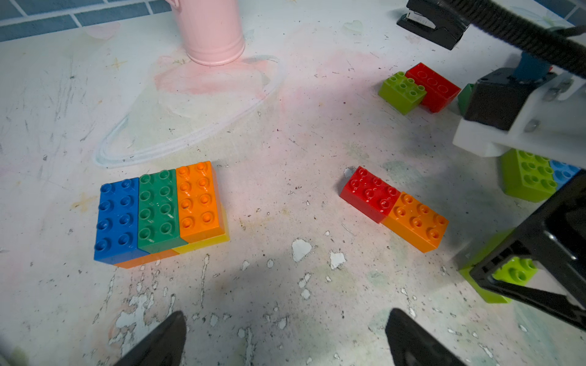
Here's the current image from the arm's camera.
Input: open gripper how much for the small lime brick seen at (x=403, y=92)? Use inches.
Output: Roughly 2.0 inches.
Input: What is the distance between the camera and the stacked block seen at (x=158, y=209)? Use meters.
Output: Roughly 0.173 meters.
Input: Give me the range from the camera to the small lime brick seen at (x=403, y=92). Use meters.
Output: Roughly 0.260 meters.
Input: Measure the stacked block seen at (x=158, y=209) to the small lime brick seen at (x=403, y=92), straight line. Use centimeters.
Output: Roughly 30.2 centimeters.
